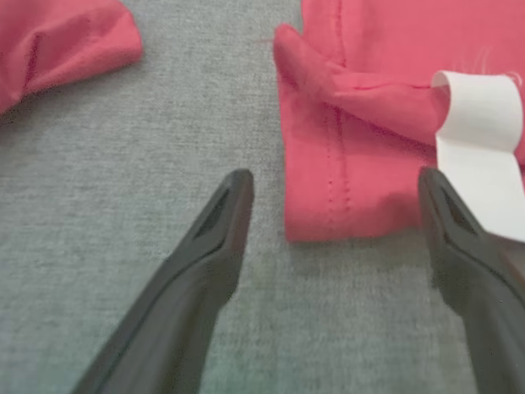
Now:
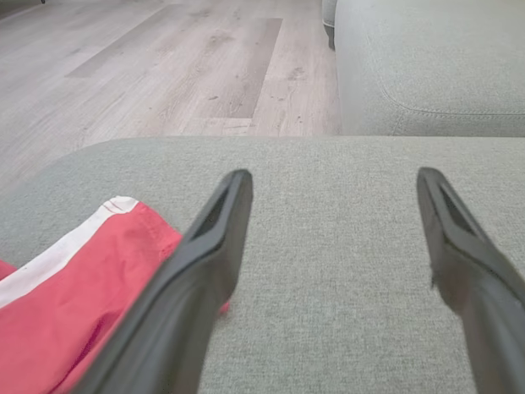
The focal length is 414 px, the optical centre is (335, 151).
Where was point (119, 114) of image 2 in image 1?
out of view
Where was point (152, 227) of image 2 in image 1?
out of view
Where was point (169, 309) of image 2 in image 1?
on the gripper
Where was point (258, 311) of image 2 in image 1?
[191, 66]
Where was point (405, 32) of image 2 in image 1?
out of view
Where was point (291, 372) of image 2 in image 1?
[240, 144]
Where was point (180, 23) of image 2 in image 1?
out of view
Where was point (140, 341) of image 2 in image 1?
on the gripper
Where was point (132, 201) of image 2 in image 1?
out of view
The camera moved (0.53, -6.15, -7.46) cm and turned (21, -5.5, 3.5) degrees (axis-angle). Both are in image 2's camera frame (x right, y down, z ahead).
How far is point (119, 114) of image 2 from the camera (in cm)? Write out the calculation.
Match in image 1: out of view, so can't triangulate
Estimated depth ~ 125.4 cm
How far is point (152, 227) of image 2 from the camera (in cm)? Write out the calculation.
Match in image 1: out of view, so can't triangulate
Estimated depth ~ 27.9 cm
